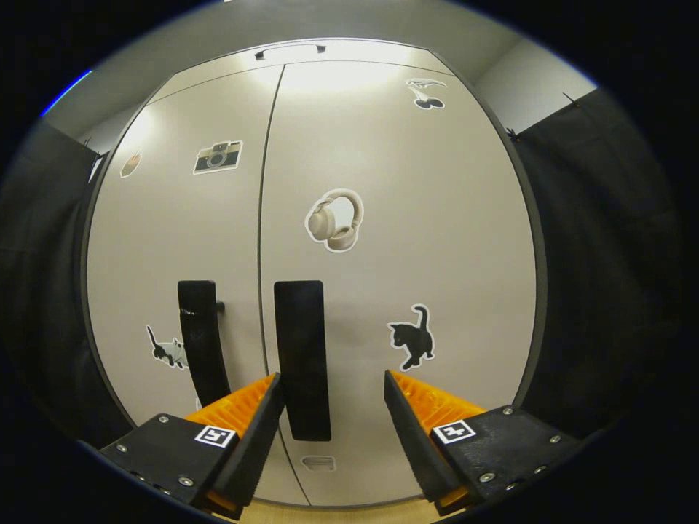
Input: From where this photo was taken, how far away is the shoe cabinet at pixel x=373, y=182 in inches? No need to be exact. Leave out the unit.
Output: 8
Input: From where this photo was taken, how far away is pixel x=425, y=375 in inches? No need to be exact. Leave out the unit.
Output: 7
Input: From where this photo was taken, how far away is pixel x=170, y=141 in inches? No need to be exact. Leave out the unit.
Output: 8
Input: From where this photo was taken, how far away is pixel x=440, y=259 in inches? No need to be exact. Leave out the unit.
Output: 8
Input: From where this photo was taken, how far away is pixel x=267, y=389 in inches? No need to be exact. Leave out the unit.
Output: 5
Input: From where this photo was taken, how far away is pixel x=393, y=217 in inches? No need to be exact. Leave out the unit.
Output: 8
Input: How far back from the lens is pixel x=397, y=225 in inches? No need to be exact. Leave out the unit.
Output: 8
